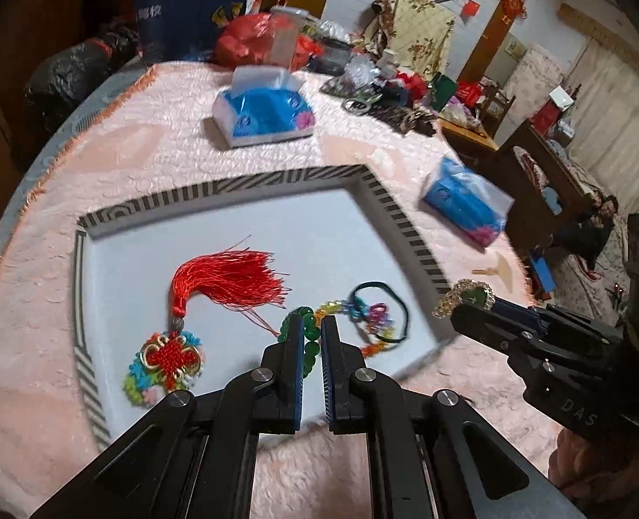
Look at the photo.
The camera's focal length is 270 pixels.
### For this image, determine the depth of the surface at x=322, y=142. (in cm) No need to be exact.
38 cm

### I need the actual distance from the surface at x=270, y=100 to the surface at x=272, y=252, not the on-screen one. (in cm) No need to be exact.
22 cm

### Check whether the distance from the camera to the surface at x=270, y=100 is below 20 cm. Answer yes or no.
No

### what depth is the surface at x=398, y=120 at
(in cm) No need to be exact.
48 cm

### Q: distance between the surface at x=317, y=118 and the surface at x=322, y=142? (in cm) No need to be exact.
8 cm

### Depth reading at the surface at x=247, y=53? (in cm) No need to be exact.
44 cm

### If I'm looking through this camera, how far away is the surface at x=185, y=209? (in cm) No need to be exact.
24 cm

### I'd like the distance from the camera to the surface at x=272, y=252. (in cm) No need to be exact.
25 cm

